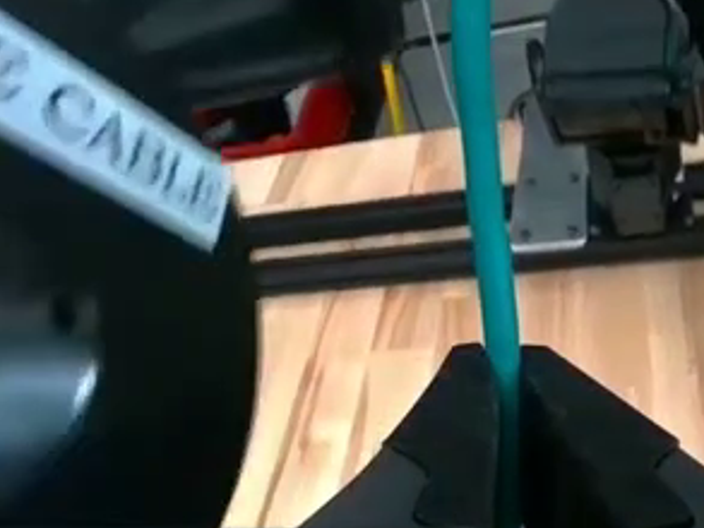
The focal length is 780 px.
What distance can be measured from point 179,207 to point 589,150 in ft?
1.346

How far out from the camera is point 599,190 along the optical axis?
46.8 cm

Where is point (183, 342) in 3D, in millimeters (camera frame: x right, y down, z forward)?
(-17, 8, 81)

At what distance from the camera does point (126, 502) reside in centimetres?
8.0

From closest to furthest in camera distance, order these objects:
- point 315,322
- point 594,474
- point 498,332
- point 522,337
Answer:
1. point 594,474
2. point 498,332
3. point 522,337
4. point 315,322

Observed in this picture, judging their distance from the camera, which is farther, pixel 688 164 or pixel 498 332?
pixel 688 164

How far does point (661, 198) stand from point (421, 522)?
438mm

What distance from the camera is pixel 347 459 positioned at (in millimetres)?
453

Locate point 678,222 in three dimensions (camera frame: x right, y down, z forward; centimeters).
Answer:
(20.5, -2.6, 47.1)

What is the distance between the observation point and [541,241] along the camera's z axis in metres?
0.493

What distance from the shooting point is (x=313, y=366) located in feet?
1.692

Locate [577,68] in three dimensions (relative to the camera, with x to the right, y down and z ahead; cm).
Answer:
(12.2, -10.5, 40.8)

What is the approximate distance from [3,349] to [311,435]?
0.407 metres

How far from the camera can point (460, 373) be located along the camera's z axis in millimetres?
94

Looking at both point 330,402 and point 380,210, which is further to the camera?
point 380,210

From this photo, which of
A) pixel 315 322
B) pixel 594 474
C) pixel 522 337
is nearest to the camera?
pixel 594 474

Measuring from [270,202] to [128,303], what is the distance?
0.595 meters

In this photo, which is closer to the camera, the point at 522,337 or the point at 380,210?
the point at 522,337

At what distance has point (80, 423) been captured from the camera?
78mm

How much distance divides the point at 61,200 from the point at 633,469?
0.188 feet

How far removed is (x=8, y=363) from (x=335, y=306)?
18.66 inches

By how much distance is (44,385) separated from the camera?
0.079 meters

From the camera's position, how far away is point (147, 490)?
0.081 metres
